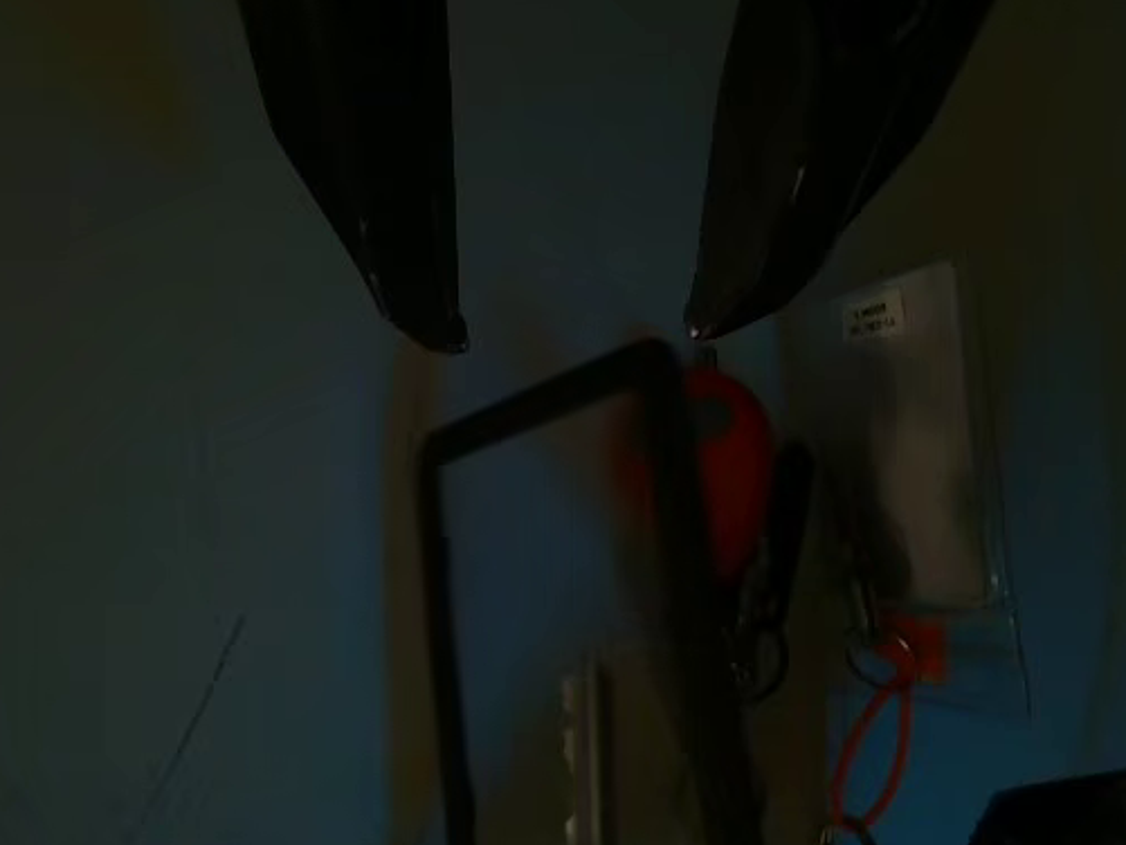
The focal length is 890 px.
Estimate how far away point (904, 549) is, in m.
0.256
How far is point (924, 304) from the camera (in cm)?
24.7
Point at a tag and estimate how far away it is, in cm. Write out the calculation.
Position in the image: (868, 317)
Opposite edges: (844, 317), (904, 311)
Span in the image = √((904 − 844)² + (317 − 311)²) = 60 px
True span ≈ 1.8 cm
Distance = focal length × true span ÷ span in the image = 890 × 1.8 ÷ 60 = 26.7 cm
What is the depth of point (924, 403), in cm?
24.8
